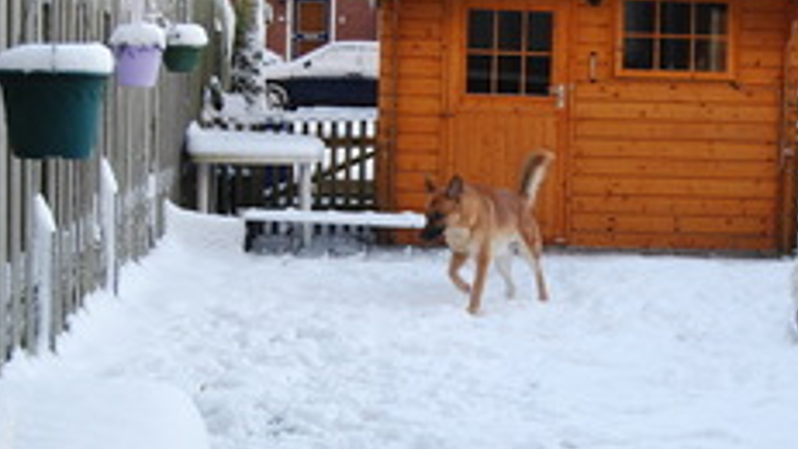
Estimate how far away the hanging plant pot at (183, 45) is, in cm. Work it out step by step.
Opposite edges: (186, 22), (186, 73)
True size: about 32.5 cm
Size in pixels = 73 - 22 = 51 px
Focal length: about 1570 px
Distance from the camera = focal length * true size / size in pixels = 1570 * 32.5 / 51 = 1000.5 cm
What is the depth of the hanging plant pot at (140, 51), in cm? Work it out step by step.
Opposite edges: (137, 21), (137, 88)
True size: about 34.6 cm
Size in pixels = 88 - 21 = 67 px
Distance from the camera = focal length * true size / size in pixels = 1570 * 34.6 / 67 = 810.8 cm
